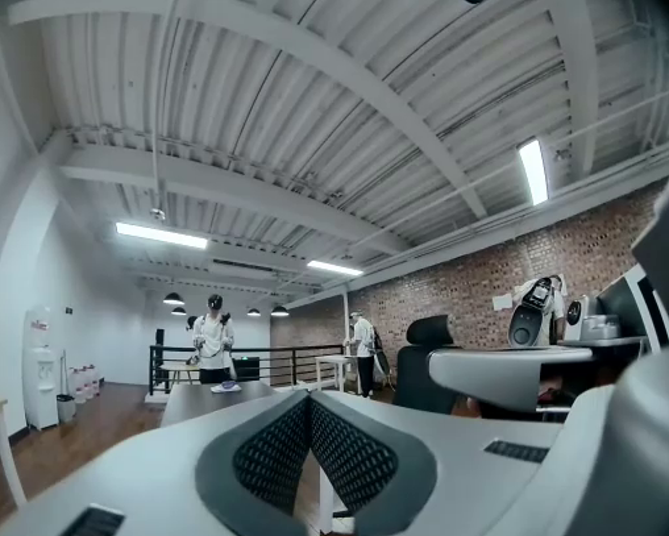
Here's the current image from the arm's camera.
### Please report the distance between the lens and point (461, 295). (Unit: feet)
It's 10.8 feet away.

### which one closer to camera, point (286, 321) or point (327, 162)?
It looks like point (327, 162) is nearer.

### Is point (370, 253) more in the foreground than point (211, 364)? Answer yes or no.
no

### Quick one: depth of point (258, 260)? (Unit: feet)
It's 13.0 feet away.

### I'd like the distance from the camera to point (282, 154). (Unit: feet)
Maybe 6.4 feet.

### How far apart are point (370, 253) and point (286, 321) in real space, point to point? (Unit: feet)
The distance is about 14.4 feet.

